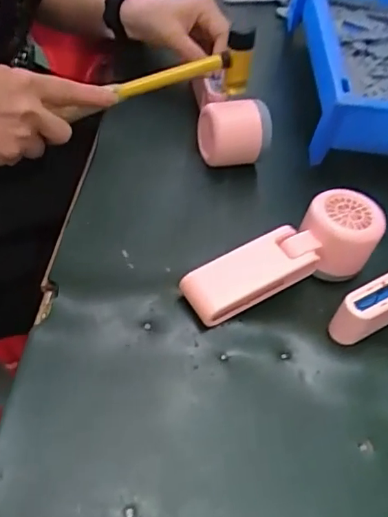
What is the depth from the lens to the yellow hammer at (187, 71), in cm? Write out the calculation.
Edges: (113, 85), (248, 78)
True span across the view: about 11.6 cm
Span in pixels = sqrt((248 - 113)^2 + (85 - 78)^2) = 135 px
Focal length: about 550 px
Depth = focal length * true span / span in pixels = 550 * 11.6 / 135 = 47.3 cm
